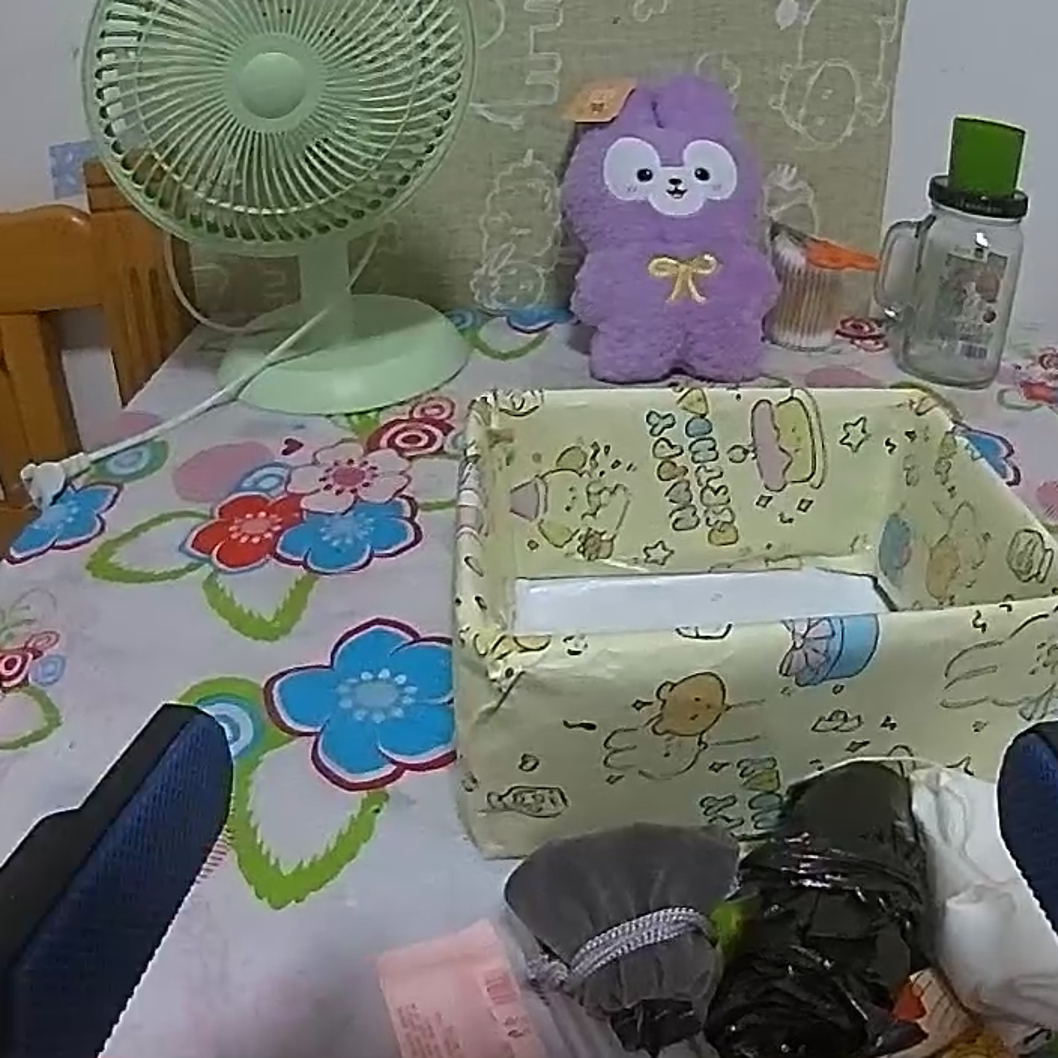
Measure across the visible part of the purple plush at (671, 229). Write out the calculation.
True span ~ 13.9 cm
Endpoints: (570, 238), (770, 221)
Span in pixels = sqrt((770 - 570)**2 + (238 - 221)**2) = 201 px
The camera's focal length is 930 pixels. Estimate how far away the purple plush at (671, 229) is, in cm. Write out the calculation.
Depth = focal length * true span / span in pixels = 930 * 13.9 / 201 = 64.3 cm
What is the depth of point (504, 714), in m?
0.238
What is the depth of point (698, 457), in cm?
38.1
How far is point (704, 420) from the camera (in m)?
0.376
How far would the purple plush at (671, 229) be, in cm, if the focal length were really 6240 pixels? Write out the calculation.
Depth = focal length * true span / span in pixels = 6240 * 13.9 / 201 = 431.5 cm
